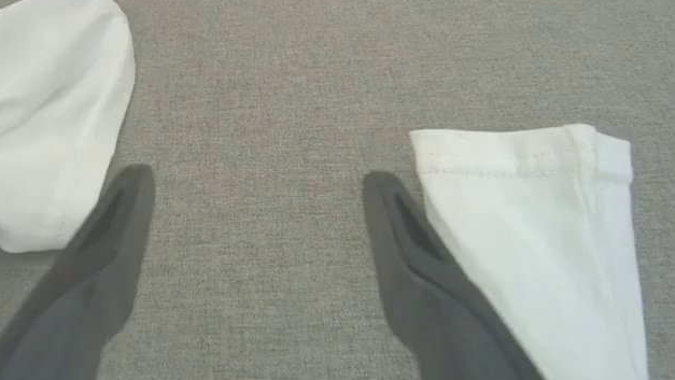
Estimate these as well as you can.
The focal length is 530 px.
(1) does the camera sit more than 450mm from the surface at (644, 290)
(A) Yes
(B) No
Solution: B
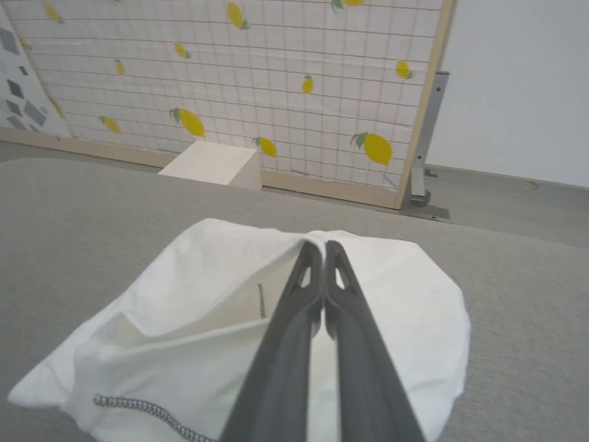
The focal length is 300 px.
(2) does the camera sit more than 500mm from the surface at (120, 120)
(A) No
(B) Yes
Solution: B
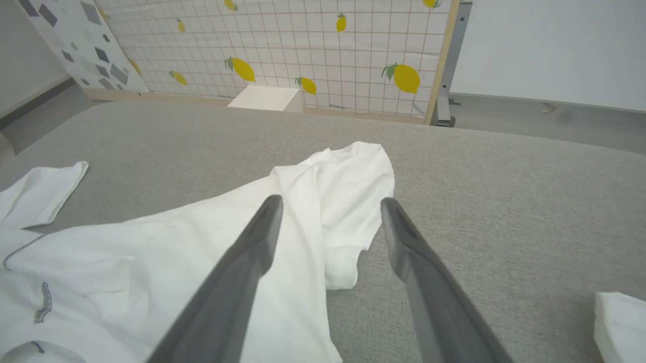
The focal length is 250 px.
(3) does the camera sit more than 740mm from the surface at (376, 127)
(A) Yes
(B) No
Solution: B
